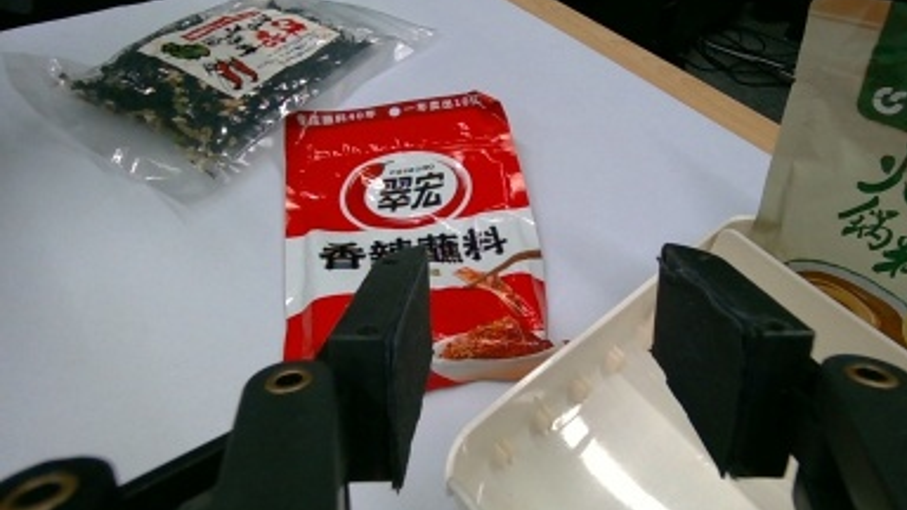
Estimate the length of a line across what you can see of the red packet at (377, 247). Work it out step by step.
True size ≈ 15.5 cm
Edge pixels: (285, 256), (537, 233)
Apparent size = √((537 − 285)² + (256 − 233)²) = 253 px
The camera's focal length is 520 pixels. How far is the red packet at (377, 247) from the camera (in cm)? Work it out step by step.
Distance = focal length × true size / apparent size = 520 × 15.5 / 253 = 31.9 cm
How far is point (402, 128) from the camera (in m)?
0.363
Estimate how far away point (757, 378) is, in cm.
7.0
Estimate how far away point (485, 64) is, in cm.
46.0
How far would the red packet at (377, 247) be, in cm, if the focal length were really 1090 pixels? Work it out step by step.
Distance = focal length × true size / apparent size = 1090 × 15.5 / 253 = 66.8 cm
